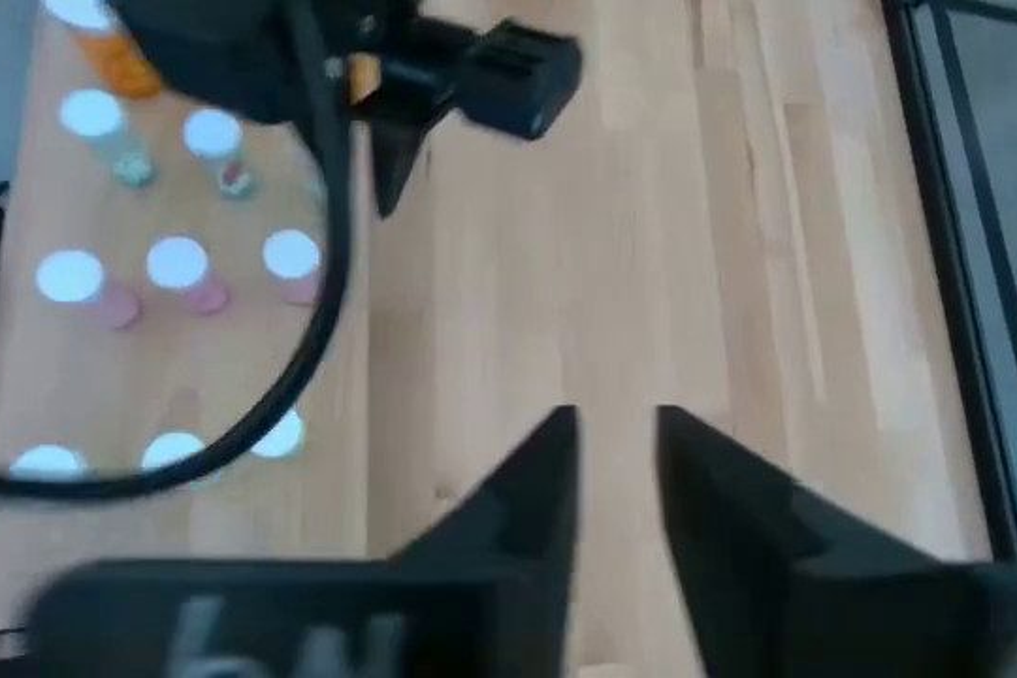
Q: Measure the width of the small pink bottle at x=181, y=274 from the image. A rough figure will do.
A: 24 mm.
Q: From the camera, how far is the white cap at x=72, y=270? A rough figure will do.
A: 288 mm.
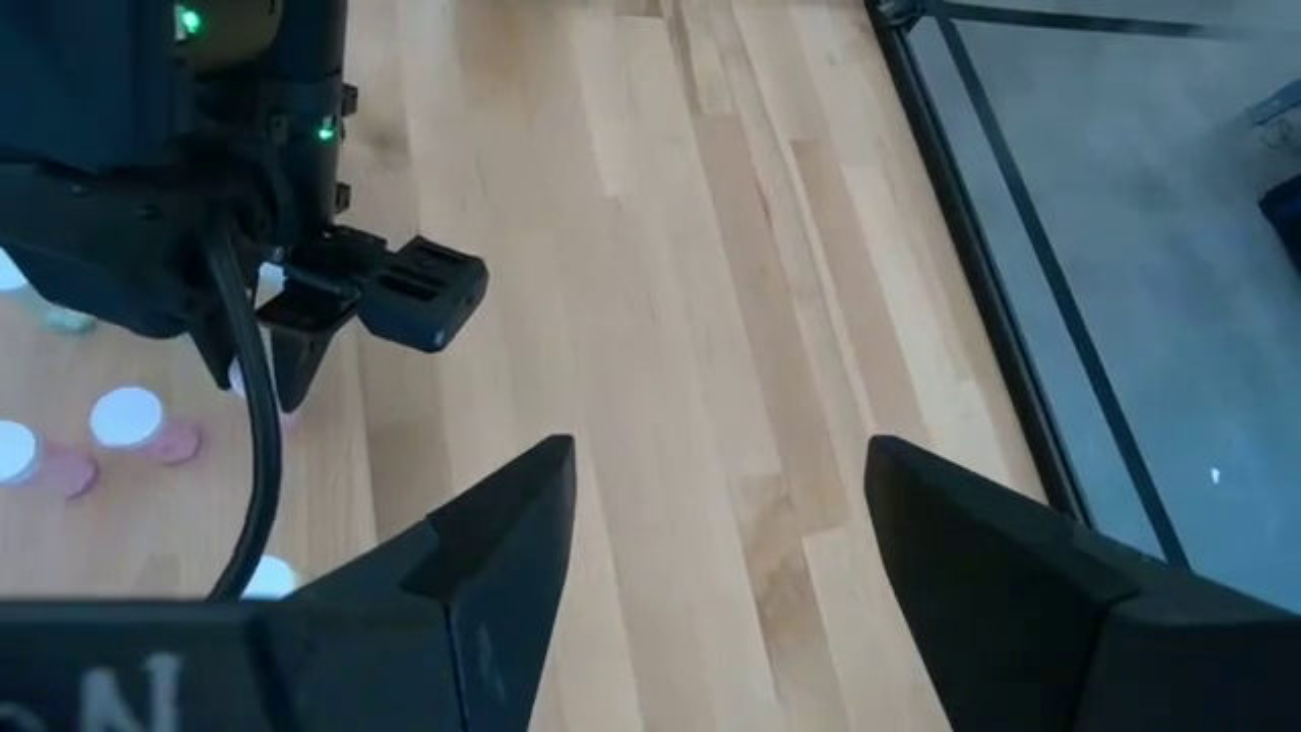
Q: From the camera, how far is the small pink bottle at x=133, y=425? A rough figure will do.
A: 287 mm.
